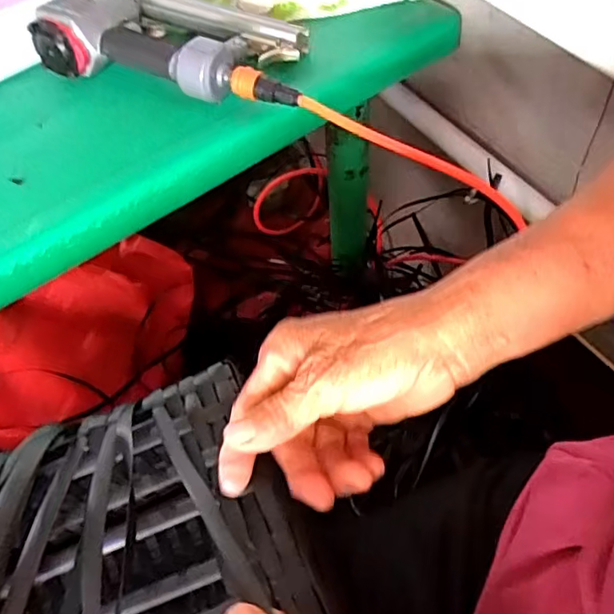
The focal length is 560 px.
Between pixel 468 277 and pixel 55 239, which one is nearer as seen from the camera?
pixel 468 277

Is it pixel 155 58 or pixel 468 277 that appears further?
pixel 155 58

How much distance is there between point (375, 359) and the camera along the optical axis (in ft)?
0.80

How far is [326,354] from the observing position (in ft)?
0.82

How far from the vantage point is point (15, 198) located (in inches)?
19.42

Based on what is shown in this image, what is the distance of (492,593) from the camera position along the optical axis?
0.33m

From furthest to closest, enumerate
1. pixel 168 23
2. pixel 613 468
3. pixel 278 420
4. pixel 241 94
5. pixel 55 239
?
pixel 168 23, pixel 241 94, pixel 55 239, pixel 613 468, pixel 278 420

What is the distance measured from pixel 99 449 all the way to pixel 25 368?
514 mm

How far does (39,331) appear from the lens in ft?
2.65

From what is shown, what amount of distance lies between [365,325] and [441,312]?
0.04 m

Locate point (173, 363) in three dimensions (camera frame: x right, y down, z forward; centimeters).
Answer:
(-21.1, 9.0, 89.5)

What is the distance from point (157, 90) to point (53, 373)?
40.0 centimetres

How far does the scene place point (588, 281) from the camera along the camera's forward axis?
11.06 inches

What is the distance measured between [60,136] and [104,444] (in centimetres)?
36.2

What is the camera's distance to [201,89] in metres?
0.54

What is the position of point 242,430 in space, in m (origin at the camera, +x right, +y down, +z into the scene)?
(-0.029, 0.057, 0.257)

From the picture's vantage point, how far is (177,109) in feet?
1.80

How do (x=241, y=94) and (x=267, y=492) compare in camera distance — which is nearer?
(x=267, y=492)

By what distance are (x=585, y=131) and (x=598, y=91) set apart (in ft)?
0.17

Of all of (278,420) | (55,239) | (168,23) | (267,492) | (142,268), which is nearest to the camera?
(278,420)

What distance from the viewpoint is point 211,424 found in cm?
30.3

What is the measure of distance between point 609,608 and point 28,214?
0.49 metres

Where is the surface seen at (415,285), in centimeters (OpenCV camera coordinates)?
(18.5, -3.7, 95.6)
